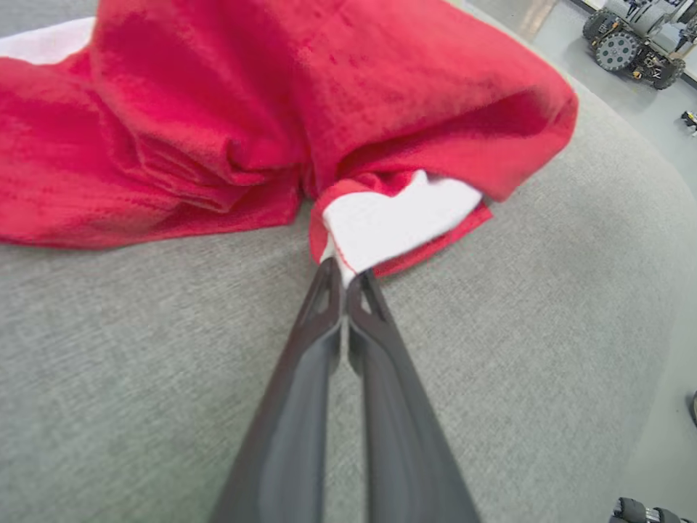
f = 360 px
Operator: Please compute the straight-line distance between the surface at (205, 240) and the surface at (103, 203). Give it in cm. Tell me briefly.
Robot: The 3D distance between the surface at (205, 240) and the surface at (103, 203) comes to 3.4 cm.
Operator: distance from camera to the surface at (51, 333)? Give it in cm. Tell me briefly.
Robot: The camera is separated from the surface at (51, 333) by 9.5 cm.
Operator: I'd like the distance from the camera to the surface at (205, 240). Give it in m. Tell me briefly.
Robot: In this image, the depth of the surface at (205, 240) is roughly 0.127 m.
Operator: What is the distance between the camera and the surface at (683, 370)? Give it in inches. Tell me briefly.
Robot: Relative to the camera, the surface at (683, 370) sits at a depth of 30.9 in.
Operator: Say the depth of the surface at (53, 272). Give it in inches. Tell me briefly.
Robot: The surface at (53, 272) has a depth from the camera of 4.0 in.
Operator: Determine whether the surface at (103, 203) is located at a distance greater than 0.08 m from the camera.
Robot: Yes.
